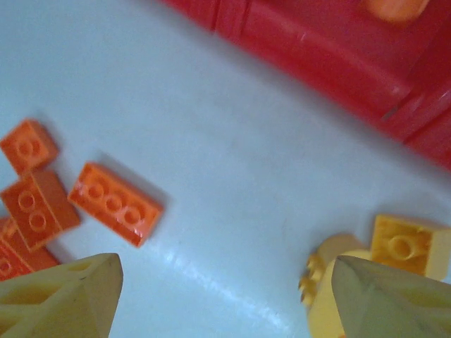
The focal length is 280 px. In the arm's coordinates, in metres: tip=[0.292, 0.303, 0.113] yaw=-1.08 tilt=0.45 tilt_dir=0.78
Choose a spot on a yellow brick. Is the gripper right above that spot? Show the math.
Yellow brick: pixel (402, 246)
Where the gripper would land: (246, 213)
Error right in the picture ≈ 0.092 m
Error up in the picture ≈ -0.013 m
Picture right, in the arm's axes = (cos(yaw), sin(yaw)) = (cos(-1.08), sin(-1.08)) = (0.471, -0.882)
Picture up, in the arm's axes = (-sin(yaw), cos(yaw)) = (0.882, 0.471)
Move = error right · picture right + error up · picture up = 0.092 · (0.471, -0.882) + (-0.013) · (0.882, 0.471) = (0.032, -0.087) m
New position = tip + move = (0.292, 0.303) + (0.032, -0.087) = (0.324, 0.216) m
Length of the move = √(0.032² + (-0.087)²) = 0.093 m
Lined up (within 0.02 m)? 0.093 ≥ 0.02, so no
